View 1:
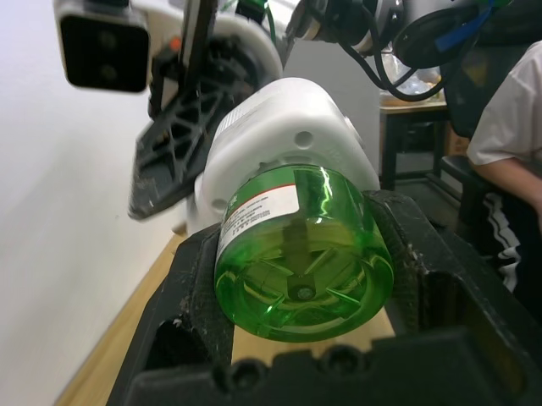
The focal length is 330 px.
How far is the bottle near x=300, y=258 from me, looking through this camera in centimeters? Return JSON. {"value_cm": 8.0}
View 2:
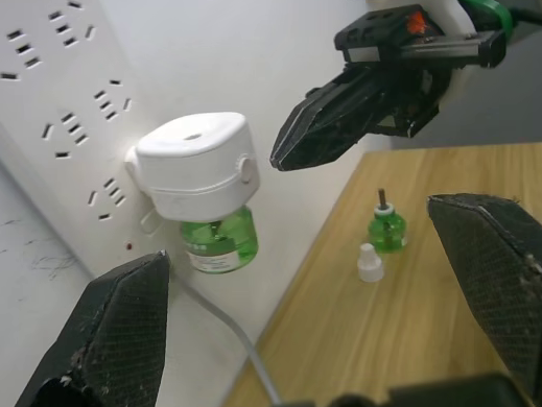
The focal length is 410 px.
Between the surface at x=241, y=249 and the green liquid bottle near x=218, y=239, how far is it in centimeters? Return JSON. {"value_cm": 1.6}
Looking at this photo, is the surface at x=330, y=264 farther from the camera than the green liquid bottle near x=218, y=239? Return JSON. {"value": true}
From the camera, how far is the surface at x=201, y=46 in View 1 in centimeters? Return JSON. {"value_cm": 14.2}
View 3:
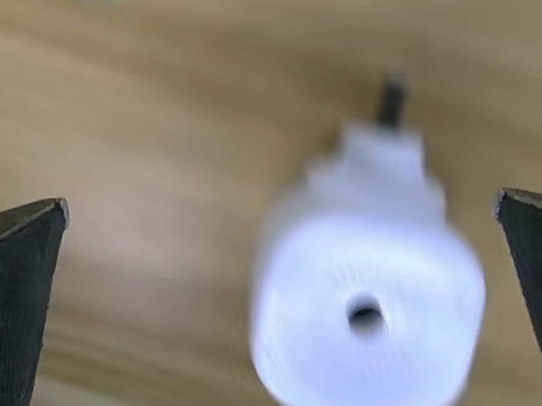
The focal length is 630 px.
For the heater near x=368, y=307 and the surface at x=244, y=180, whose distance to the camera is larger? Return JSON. {"value": "surface at x=244, y=180"}
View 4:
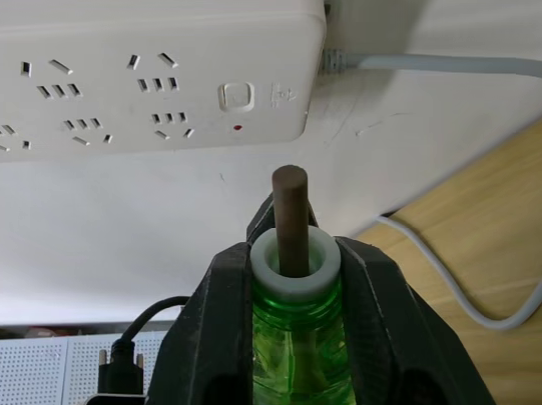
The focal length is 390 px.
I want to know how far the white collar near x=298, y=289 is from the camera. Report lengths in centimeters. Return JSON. {"value_cm": 8.3}
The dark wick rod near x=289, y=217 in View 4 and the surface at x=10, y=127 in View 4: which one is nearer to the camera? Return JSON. {"value": "dark wick rod near x=289, y=217 in View 4"}
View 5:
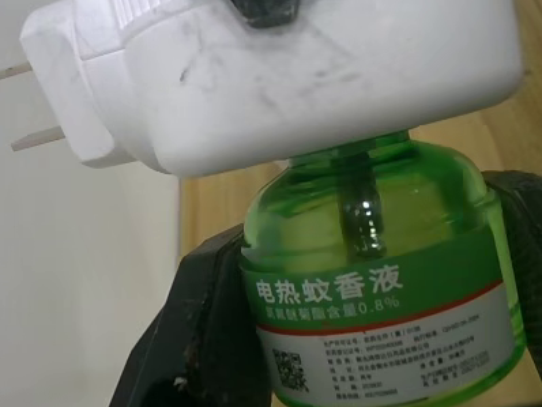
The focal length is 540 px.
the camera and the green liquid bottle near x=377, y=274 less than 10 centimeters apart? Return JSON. {"value": true}
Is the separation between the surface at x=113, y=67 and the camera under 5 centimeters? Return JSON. {"value": false}
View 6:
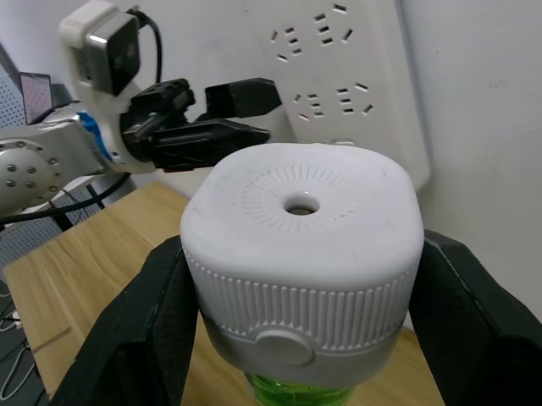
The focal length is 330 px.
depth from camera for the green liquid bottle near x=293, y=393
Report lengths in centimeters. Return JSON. {"value_cm": 9.3}
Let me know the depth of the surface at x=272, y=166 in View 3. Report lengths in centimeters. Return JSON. {"value_cm": 17.6}
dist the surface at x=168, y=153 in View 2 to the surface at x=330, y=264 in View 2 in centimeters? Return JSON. {"value_cm": 32.7}
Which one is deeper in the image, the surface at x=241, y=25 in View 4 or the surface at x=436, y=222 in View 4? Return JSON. {"value": "surface at x=436, y=222 in View 4"}
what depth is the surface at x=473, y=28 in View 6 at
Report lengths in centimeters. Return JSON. {"value_cm": 16.1}
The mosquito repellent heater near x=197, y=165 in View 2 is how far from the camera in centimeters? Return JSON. {"value_cm": 20.0}
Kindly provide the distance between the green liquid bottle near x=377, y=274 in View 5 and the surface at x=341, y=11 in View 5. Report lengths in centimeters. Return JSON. {"value_cm": 3.3}
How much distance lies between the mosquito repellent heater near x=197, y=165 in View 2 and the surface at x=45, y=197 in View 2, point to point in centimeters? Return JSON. {"value_cm": 7.4}
